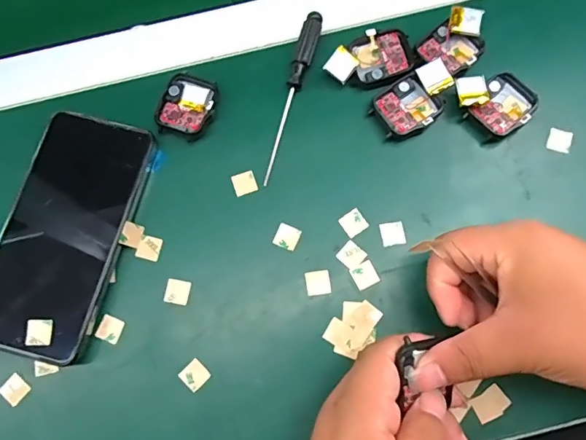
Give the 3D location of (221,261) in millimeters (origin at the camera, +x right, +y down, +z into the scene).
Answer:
(-48, 28, 320)

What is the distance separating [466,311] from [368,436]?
0.095 metres

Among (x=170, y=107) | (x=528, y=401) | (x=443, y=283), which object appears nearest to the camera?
(x=443, y=283)

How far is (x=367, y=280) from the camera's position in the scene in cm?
31.4

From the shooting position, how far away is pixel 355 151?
0.333 metres

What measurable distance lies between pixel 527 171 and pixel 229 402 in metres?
0.251

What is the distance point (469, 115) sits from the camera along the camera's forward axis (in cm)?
33.4

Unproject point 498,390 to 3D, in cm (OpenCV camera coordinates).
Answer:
(12.7, 10.6, 29.6)

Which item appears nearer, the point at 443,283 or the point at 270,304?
the point at 443,283

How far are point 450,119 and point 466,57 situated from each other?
0.046 m

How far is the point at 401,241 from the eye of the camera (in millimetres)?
318

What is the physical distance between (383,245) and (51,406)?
23.8 centimetres

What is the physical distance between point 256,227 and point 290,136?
69 millimetres

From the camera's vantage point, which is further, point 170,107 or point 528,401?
point 170,107

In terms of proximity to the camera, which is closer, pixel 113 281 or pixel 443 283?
pixel 443 283

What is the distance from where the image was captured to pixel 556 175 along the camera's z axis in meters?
0.327

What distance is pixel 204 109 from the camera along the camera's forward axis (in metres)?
0.336

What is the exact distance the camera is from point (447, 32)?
340mm

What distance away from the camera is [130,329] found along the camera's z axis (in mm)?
315

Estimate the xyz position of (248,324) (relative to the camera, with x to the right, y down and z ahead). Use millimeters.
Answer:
(-29, 68, 310)

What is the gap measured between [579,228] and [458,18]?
0.547 ft

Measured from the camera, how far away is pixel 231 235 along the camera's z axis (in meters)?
0.324

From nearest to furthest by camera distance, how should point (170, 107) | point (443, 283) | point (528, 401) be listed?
1. point (443, 283)
2. point (528, 401)
3. point (170, 107)
